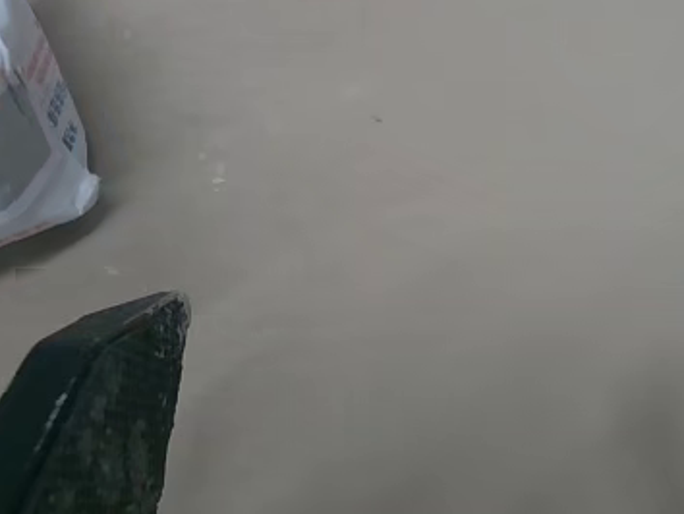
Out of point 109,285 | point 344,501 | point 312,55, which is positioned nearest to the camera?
point 344,501

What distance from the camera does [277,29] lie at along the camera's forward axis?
198 mm

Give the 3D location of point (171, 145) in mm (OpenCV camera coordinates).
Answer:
(-38, -25, 172)

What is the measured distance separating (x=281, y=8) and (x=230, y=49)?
0.068 feet

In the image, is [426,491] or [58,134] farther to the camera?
[58,134]

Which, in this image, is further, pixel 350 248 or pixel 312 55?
pixel 312 55

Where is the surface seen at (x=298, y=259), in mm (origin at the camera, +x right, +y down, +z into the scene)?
(-8, 1, 147)

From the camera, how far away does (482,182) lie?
15.8 centimetres

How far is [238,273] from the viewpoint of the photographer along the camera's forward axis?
0.146m

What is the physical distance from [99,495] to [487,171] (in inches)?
4.35

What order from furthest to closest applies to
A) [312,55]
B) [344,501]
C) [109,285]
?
1. [312,55]
2. [109,285]
3. [344,501]

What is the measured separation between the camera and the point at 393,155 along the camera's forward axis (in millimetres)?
165

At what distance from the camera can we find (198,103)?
7.10 inches

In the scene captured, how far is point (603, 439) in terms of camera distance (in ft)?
0.366

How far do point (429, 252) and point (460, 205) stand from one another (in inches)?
0.56

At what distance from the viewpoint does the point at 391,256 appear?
5.76 inches

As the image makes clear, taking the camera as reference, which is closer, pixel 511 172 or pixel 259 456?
pixel 259 456

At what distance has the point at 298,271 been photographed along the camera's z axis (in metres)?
0.145

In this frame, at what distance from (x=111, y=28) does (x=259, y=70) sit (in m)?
0.045

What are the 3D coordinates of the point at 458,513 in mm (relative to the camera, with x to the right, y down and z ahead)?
(17, 37, 109)

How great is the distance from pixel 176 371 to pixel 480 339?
0.055m

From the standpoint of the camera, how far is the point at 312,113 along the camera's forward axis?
176mm

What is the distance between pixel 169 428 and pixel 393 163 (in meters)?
0.088
